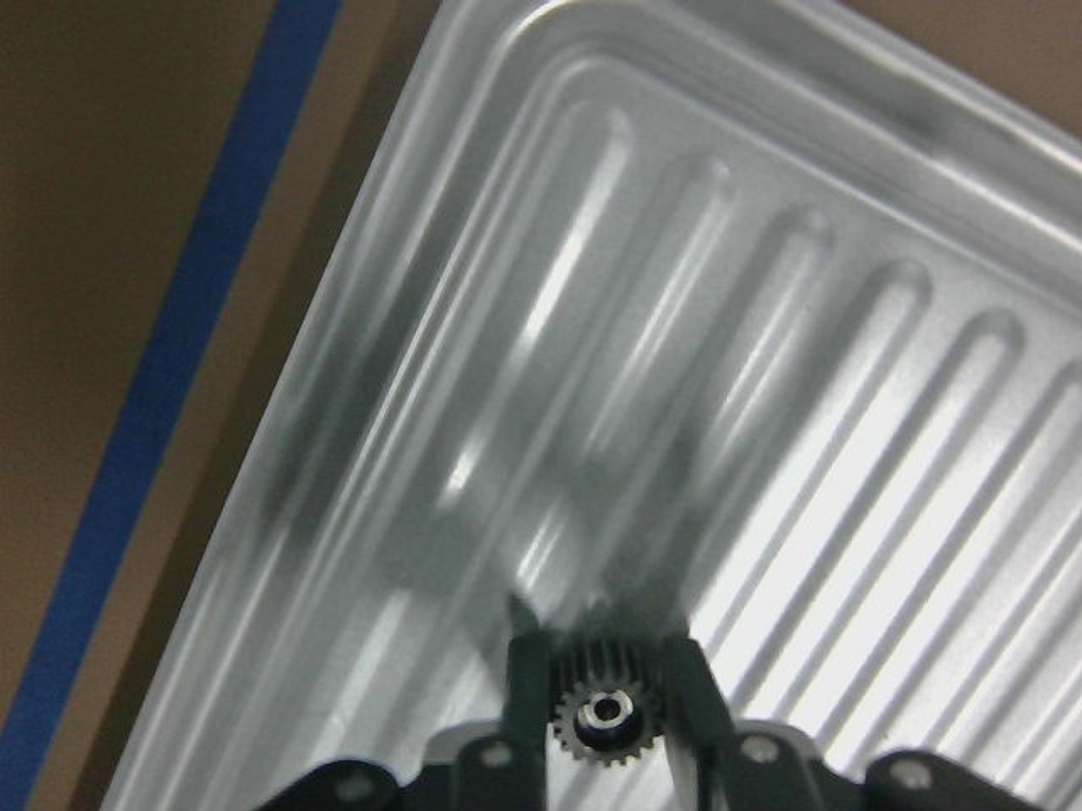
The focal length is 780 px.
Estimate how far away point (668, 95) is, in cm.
12.9
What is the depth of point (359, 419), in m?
0.142
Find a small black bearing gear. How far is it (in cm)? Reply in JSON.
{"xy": [606, 713], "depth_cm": 14.9}
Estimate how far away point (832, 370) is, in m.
0.141
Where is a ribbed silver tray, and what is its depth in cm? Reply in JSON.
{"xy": [694, 328], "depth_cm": 13.9}
